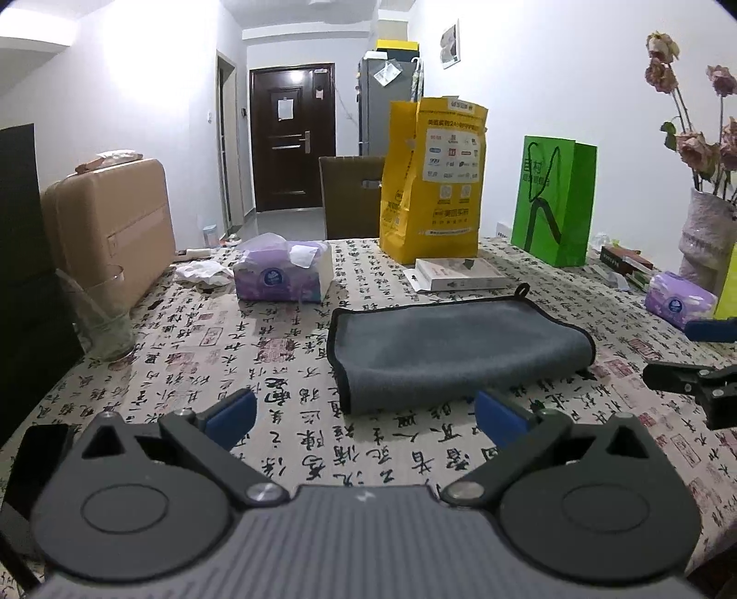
Operator: Am I right that the surface at (315, 311) is closer to the camera than the surface at (270, 104), or not?
Robot: Yes.
Operator: Range to the surface at (225, 170)? Give it in centimetres. Roughly is fine.
Robot: 361
Operator: I'm trying to figure out how much farther back the surface at (412, 86) is than the surface at (150, 302). Any idea? Give it in centimetres. Roughly is fine.
Robot: 219
Operator: Estimate the real-world distance between the surface at (412, 86) and the surface at (270, 104). Give it in centimetres. Roughly is fine.
Robot: 231
Operator: camera distance: the surface at (383, 202) less than the surface at (541, 310)?
Robot: No.
